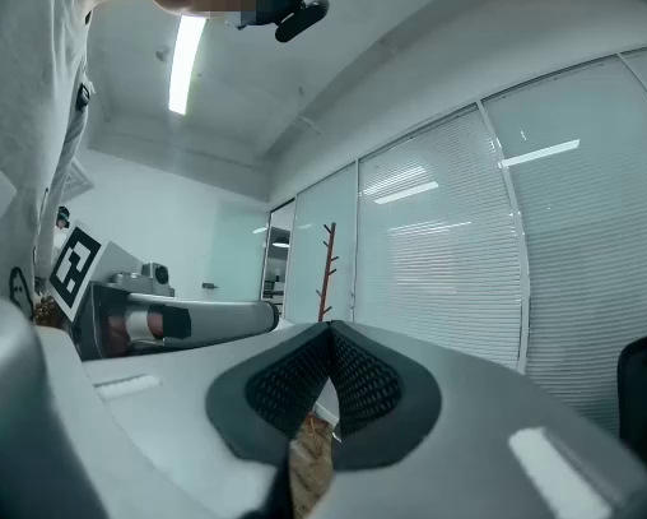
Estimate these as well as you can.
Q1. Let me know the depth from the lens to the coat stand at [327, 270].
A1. 4.9 ft.

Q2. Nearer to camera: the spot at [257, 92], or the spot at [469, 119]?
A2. The spot at [469, 119].

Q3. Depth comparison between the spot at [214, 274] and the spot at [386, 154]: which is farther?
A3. The spot at [214, 274].

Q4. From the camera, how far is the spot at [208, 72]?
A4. 5.2 ft.

